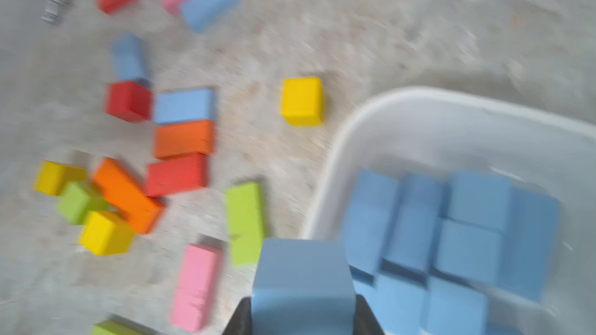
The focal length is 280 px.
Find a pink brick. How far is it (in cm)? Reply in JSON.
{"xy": [201, 256], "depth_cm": 24.5}
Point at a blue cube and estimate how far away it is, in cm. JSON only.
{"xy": [469, 248], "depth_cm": 17.3}
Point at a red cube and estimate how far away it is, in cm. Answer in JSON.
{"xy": [129, 103], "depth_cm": 28.6}
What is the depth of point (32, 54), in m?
0.405
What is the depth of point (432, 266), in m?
0.190
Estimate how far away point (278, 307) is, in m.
0.087
